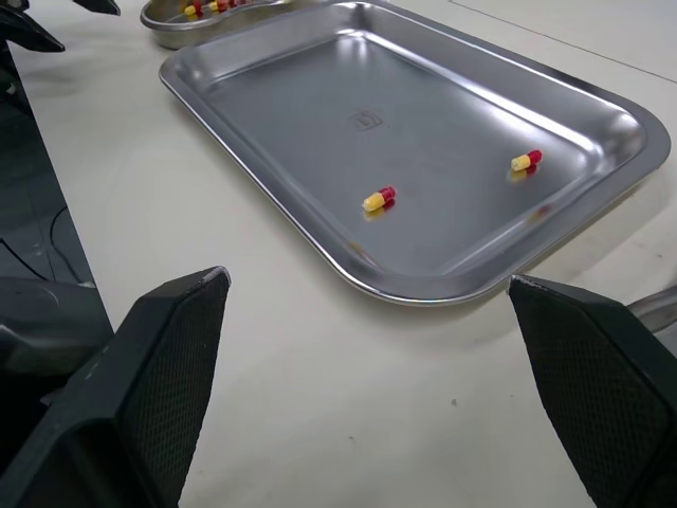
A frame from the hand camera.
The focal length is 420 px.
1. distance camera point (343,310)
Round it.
~7 in.
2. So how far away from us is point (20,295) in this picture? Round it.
~14 in.
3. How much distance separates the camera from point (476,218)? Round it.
~9 in.
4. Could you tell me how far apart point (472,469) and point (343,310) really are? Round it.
~3 in.
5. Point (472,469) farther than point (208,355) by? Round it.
~2 in.
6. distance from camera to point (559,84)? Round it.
~11 in.
